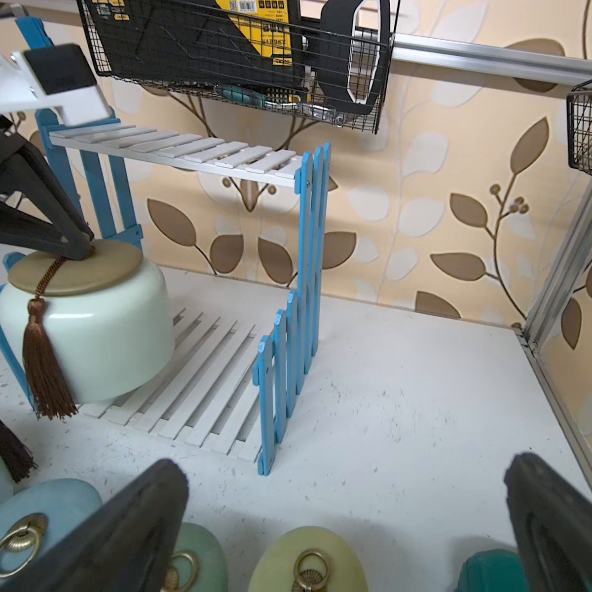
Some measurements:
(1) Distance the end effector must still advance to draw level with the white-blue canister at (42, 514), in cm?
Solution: 7.9 cm.
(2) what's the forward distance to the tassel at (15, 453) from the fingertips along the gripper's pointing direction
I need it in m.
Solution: 0.151 m.
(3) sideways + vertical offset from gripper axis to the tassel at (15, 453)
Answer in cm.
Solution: Left: 31.0 cm, down: 18.2 cm.
